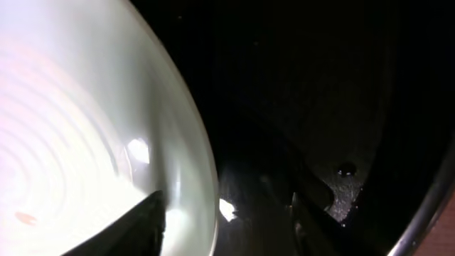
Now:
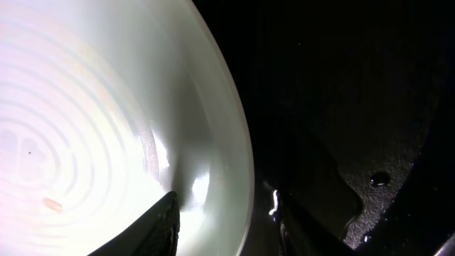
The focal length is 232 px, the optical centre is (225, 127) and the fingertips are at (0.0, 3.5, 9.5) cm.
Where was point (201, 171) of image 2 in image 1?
[177, 171]
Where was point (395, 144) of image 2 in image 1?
[356, 135]
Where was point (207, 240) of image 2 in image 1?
[185, 240]
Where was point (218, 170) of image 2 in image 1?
[189, 173]
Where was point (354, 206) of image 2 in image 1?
[327, 197]
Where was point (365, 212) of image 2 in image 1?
[337, 202]
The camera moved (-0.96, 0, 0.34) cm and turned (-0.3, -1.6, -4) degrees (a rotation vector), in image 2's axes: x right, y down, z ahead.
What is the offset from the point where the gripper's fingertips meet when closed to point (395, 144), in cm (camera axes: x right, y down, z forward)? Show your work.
Same point in image 1: (356, 135)
Lens distortion: small
With the camera's turn undone = (356, 135) rotated by (0.3, 1.6, 4) degrees = (364, 143)
Shift in x = 364 - 395 = -31 px
Pixels from centre = 364 - 225 = 139 px
Depth = (focal length · move right - pixels from centre · move ahead) / shift = (232 · (-0.96) - 139 · 0.34) / (-31) = (-222.72 - 47.26) / (-31) = -269.98 / (-31) = 8.7 cm
Right of the camera = (x - centre x) · depth / focal length = (395 - 225) · 8.7 / 232 = 6.4 cm
Down from the camera = (y - centre y) · depth / focal length = (144 - 127) · 8.7 / 232 = 0.6 cm
Offset = (right, down, depth) - fingertips = (6.4, 0.6, 8.7) - (0.0, 3.5, 9.5) = (6.4, -2.9, -0.8) cm
Between the fingers? no
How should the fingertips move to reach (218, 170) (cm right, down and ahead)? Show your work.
Same point in image 1: (189, 173)
Lens distortion: small
With the camera's turn undone = (189, 173) rotated by (0.3, 1.6, 4) degrees = (193, 169)
Shift in x = 193 - 218 = -25 px
Pixels from centre = 193 - 225 = -32 px
Depth = (focal length · move right - pixels from centre · move ahead) / shift = (232 · (-0.96) - (-32) · 0.34) / (-25) = (-222.72 - (-10.88)) / (-25) = -211.84 / (-25) = 8.5 cm
Right of the camera = (x - centre x) · depth / focal length = (218 - 225) · 8.5 / 232 = -0.3 cm
Down from the camera = (y - centre y) · depth / focal length = (170 - 127) · 8.5 / 232 = 1.6 cm
Offset = (right, down, depth) - fingertips = (-0.3, 1.6, 8.5) - (0.0, 3.5, 9.5) = (-0.3, -1.9, -1.0) cm
Between the fingers? no
